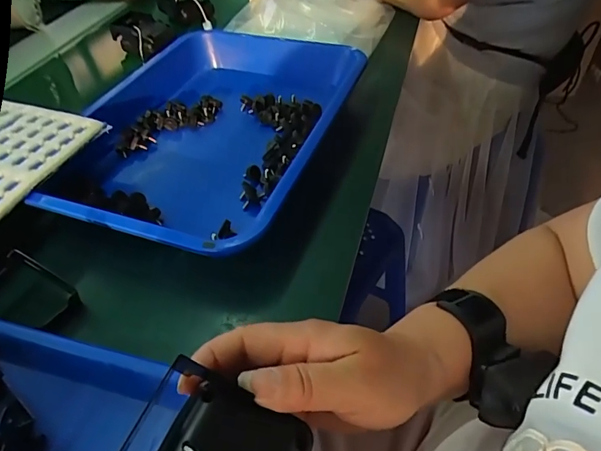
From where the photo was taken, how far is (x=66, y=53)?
2.755 feet

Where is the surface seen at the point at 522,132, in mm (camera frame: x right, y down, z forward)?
(489, -206, 970)

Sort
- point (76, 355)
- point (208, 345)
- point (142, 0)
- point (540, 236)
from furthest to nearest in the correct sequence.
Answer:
1. point (142, 0)
2. point (540, 236)
3. point (76, 355)
4. point (208, 345)

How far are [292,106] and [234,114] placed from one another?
0.074 m

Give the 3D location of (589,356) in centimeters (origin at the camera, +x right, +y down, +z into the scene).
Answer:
(14.0, 6.4, 21.3)

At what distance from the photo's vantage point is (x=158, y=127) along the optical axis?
0.527m

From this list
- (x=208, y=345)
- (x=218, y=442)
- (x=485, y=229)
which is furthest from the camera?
(x=485, y=229)

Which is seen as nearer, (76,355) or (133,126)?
(76,355)

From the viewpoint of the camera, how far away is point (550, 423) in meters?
0.201

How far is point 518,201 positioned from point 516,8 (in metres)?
0.519

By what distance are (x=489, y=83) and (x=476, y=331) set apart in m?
0.683

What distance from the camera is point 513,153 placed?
1001 mm

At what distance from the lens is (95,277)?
430 mm

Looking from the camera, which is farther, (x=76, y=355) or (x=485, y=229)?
(x=485, y=229)

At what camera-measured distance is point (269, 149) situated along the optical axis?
0.472 metres

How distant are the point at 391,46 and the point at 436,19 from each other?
0.678ft

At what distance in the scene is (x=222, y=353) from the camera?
223mm

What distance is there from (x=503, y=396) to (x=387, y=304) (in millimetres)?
915

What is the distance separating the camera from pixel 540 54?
0.800 meters

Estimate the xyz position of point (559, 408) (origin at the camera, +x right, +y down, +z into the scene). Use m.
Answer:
(0.119, 0.084, 0.203)

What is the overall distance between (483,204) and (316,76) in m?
0.695

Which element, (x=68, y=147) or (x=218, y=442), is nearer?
(x=218, y=442)

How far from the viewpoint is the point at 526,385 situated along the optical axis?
242mm
